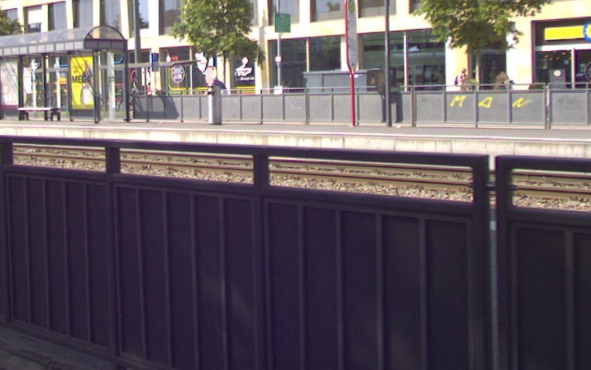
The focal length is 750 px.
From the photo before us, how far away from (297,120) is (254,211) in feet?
44.4

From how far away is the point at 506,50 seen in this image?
35.1 m

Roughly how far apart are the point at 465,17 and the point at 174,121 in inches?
499

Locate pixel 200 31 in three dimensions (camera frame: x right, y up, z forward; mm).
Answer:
(-4587, 7218, 35651)

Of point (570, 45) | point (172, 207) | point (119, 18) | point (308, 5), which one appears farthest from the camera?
point (119, 18)

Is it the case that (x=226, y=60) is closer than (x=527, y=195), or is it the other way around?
(x=527, y=195)

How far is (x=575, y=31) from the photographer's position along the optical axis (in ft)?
111

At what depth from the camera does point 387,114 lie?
1856 centimetres

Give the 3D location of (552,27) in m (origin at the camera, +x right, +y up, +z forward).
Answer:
(10.73, 6.61, 34.14)

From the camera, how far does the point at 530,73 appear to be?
1362 inches

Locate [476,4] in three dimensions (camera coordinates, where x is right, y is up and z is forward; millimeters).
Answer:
(6525, 6511, 28842)

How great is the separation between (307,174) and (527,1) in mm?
18868

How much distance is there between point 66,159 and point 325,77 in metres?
17.9

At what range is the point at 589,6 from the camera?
33.0 meters

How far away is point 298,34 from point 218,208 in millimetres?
34412

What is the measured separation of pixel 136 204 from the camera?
7.03 metres

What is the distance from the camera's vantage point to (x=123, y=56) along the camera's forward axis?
22.7 metres

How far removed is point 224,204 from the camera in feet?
22.2

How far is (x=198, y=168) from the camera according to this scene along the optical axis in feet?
47.5

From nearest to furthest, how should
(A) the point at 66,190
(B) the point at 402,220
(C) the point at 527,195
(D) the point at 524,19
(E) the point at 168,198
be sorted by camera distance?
(B) the point at 402,220 < (E) the point at 168,198 < (A) the point at 66,190 < (C) the point at 527,195 < (D) the point at 524,19

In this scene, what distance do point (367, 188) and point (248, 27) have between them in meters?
23.9

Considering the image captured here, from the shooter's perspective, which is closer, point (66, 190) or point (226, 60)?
point (66, 190)

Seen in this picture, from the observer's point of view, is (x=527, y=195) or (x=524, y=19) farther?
(x=524, y=19)
